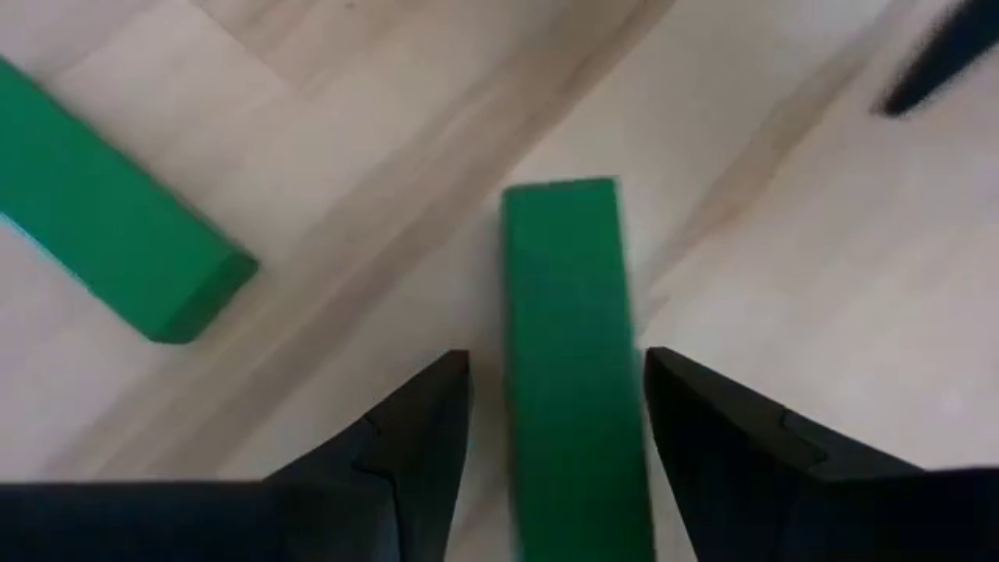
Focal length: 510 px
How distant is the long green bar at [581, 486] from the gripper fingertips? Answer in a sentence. Distance from the claw tips to the long green bar at [581, 486] is estimated at 2.8 cm.
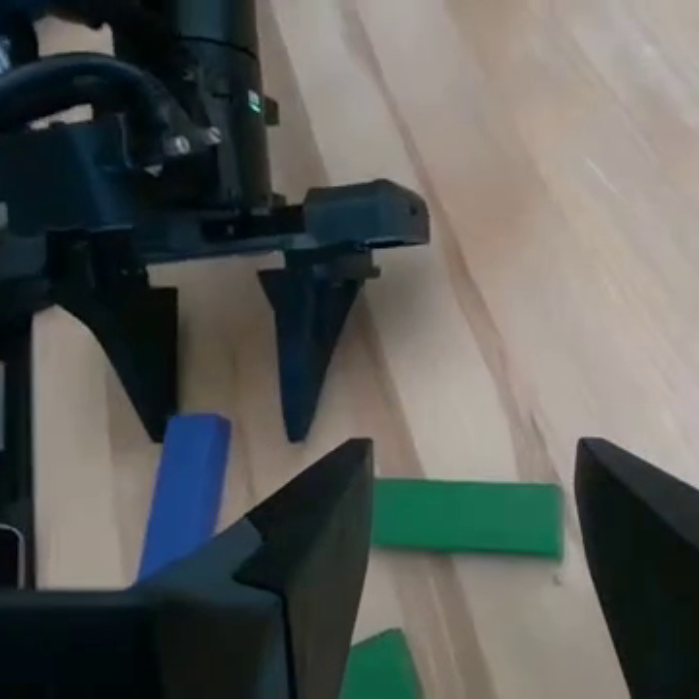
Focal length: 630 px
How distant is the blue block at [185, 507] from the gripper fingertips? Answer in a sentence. Distance from the claw tips to the blue block at [185, 507] is estimated at 18.3 cm.
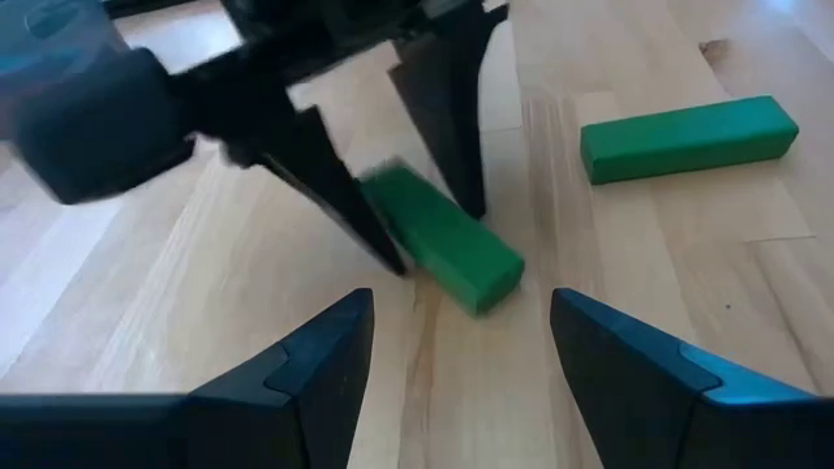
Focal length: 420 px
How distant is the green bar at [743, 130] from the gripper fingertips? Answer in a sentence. Distance from the claw tips to the green bar at [743, 130] is estimated at 14.1 cm.
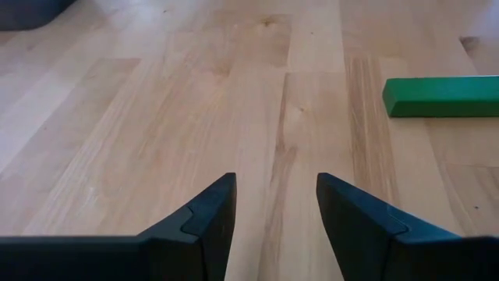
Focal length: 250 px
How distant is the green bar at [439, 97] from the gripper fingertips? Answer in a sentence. Distance from the claw tips to the green bar at [439, 97] is estimated at 12.7 cm.
